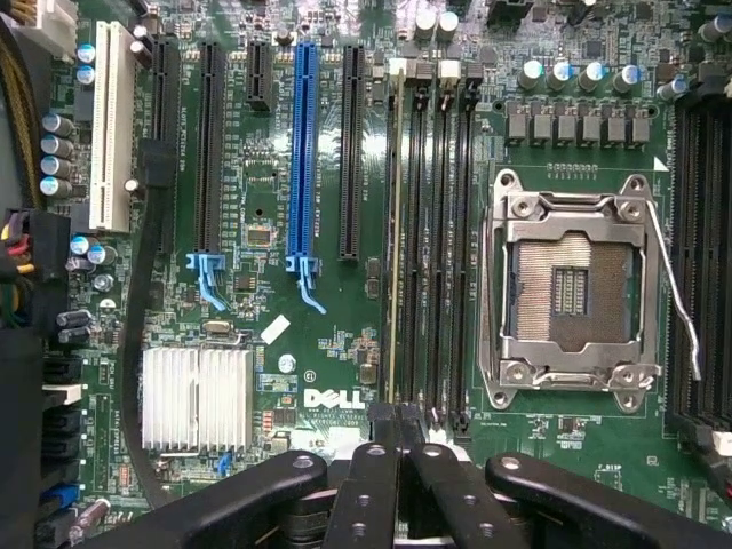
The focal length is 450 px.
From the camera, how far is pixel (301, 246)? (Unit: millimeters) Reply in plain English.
Looking through the camera, pixel (301, 246) is about 190 millimeters away.
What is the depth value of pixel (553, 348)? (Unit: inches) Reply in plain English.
Pixel (553, 348) has a depth from the camera of 7.4 inches.
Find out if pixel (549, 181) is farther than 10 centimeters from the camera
yes
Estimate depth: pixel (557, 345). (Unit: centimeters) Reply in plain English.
In camera coordinates, pixel (557, 345) has a depth of 18.9 centimeters.
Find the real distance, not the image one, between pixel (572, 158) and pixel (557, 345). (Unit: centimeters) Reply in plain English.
The Euclidean distance from pixel (572, 158) to pixel (557, 345) measures 8.1 centimeters.
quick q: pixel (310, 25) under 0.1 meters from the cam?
no
